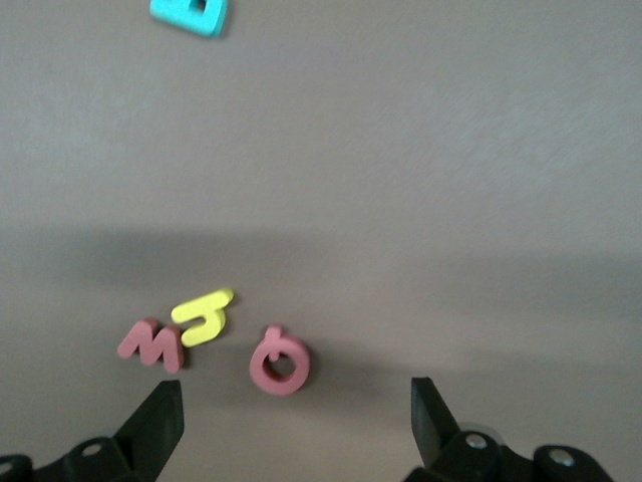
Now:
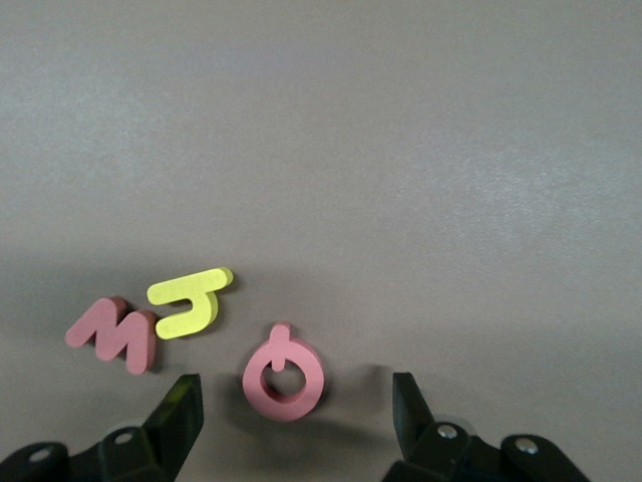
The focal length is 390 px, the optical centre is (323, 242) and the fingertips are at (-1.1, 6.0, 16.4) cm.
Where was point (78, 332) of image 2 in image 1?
[126, 347]
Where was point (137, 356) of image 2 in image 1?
[171, 360]
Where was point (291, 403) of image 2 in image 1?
[286, 381]
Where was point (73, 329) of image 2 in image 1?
[122, 345]
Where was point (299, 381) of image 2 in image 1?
[291, 366]
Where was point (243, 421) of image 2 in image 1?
[253, 395]
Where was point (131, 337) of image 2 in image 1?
[165, 347]
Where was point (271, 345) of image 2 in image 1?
[267, 343]
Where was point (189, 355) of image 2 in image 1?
[209, 354]
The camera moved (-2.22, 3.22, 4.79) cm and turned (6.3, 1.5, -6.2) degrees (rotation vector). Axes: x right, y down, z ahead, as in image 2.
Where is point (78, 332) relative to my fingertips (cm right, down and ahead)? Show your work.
In image 1: (126, 347)
Lens distortion: small
With the camera's turn undone = (126, 347) rotated by (-6.3, -1.5, 6.2) degrees = (93, 372)
Disparity in y = 372 - 332 = 40 px
Pixels from centre = 372 - 242 = 130 px
Depth = (focal length * move down - pixels from centre * move ahead) / disparity = (390 * 3.22 - 130 * 4.79) / 40 = (1255.8 - 622.7) / 40 = 633.1 / 40 = 15.8 cm
Right of the camera = (x - centre x) * depth / focal length = (78 - 323) * 15.8 / 390 = -9.9 cm
Down from the camera = (y - centre y) * depth / focal length = (332 - 242) * 15.8 / 390 = 3.6 cm
From the fingertips = (right, down, depth) - fingertips = (-9.9, 3.6, 15.8) - (-1.1, 6.0, 16.4) = (-8.8, -2.4, -0.6) cm
Would the fingertips close on that exact spot? no
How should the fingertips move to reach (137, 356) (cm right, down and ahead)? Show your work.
In image 1: (171, 360)
Lens distortion: small
With the camera's turn undone = (171, 360) rotated by (-6.3, -1.5, 6.2) degrees = (138, 391)
Disparity in y = 391 - 356 = 35 px
Pixels from centre = 391 - 242 = 149 px
Depth = (focal length * move down - pixels from centre * move ahead) / disparity = (390 * 3.22 - 149 * 4.79) / 35 = (1255.8 - 713.71) / 35 = 542.09 / 35 = 15.5 cm
Right of the camera = (x - centre x) * depth / focal length = (137 - 323) * 15.5 / 390 = -7.4 cm
Down from the camera = (y - centre y) * depth / focal length = (356 - 242) * 15.5 / 390 = 4.5 cm
From the fingertips = (right, down, depth) - fingertips = (-7.4, 4.5, 15.5) - (-1.1, 6.0, 16.4) = (-6.3, -1.5, -0.9) cm
Would the fingertips close on that exact spot? no
